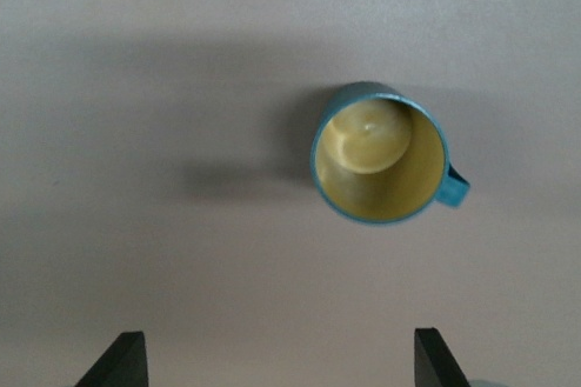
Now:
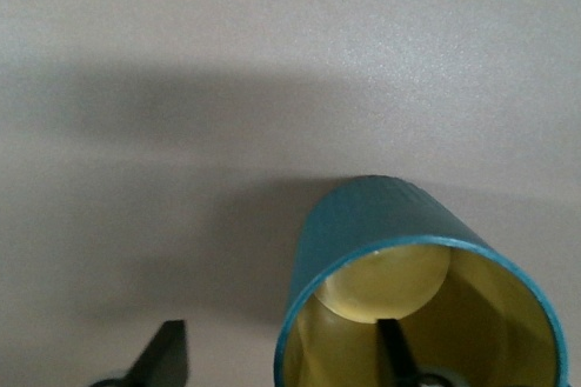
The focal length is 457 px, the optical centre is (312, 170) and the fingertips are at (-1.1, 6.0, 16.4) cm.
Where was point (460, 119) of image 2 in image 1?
[413, 43]
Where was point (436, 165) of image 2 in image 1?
[401, 72]
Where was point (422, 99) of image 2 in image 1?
[389, 32]
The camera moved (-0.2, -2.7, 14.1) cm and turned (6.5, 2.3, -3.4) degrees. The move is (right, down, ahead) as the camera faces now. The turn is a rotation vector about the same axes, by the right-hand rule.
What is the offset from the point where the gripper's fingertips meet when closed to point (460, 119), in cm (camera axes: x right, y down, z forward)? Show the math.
Same point in image 1: (413, 43)
Lens distortion: small
Corrected for the turn = (413, 43) rotated by (-6.5, -2.3, 3.4) degrees = (397, 104)
Parallax in x = 397 − 460 = -63 px
Pixels from centre = 397 − 312 = 85 px
Depth = (focal length × move right − pixels from centre × move ahead) ÷ parallax = (457 × (-0.2) − 85 × 14.1) ÷ (-63) = (-91.4 − 1198.5) ÷ (-63) = -1289.9 ÷ (-63) = 20.5 cm
Right of the camera = (x − centre x) × depth ÷ focal length = (460 − 312) × 20.5 ÷ 457 = 6.6 cm
Down from the camera = (y − centre y) × depth ÷ focal length = (119 − 170) × 20.5 ÷ 457 = -2.3 cm
From the fingertips = (right, down, depth) − fingertips = (6.6, -2.3, 20.5) − (-1.1, 6.0, 16.4) = (7.7, -8.3, 4.1) cm
Would closing now pinch that exact spot? no
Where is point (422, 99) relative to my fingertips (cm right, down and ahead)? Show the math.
Same point in image 1: (389, 32)
Lens distortion: small
Corrected for the turn = (389, 32) rotated by (-6.5, -2.3, 3.4) degrees = (375, 92)
Parallax in x = 375 − 422 = -47 px
Pixels from centre = 375 − 312 = 63 px
Depth = (focal length × move right − pixels from centre × move ahead) ÷ parallax = (457 × (-0.2) − 63 × 14.1) ÷ (-47) = (-91.4 − 888.3) ÷ (-47) = -979.7 ÷ (-47) = 20.8 cm
Right of the camera = (x − centre x) × depth ÷ focal length = (422 − 312) × 20.8 ÷ 457 = 5.0 cm
Down from the camera = (y − centre y) × depth ÷ focal length = (99 − 170) × 20.8 ÷ 457 = -3.2 cm
From the fingertips = (right, down, depth) − fingertips = (5.0, -3.2, 20.8) − (-1.1, 6.0, 16.4) = (6.1, -9.2, 4.4) cm
Would closing now pinch that exact spot? no
